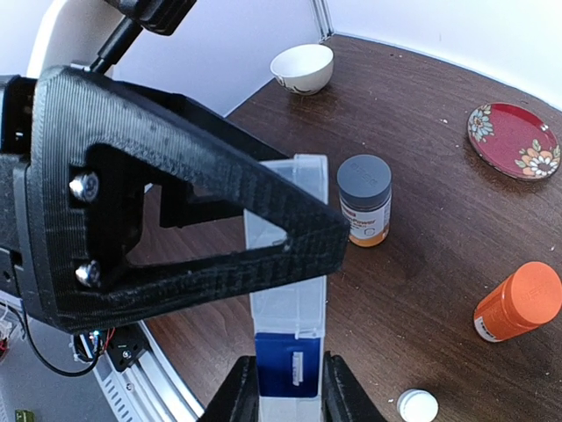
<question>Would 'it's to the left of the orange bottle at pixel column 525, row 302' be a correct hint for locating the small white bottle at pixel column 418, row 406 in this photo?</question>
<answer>yes</answer>
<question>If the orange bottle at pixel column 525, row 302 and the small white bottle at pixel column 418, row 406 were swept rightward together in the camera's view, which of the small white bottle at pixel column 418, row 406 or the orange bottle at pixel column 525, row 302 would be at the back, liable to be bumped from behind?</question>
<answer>the small white bottle</answer>
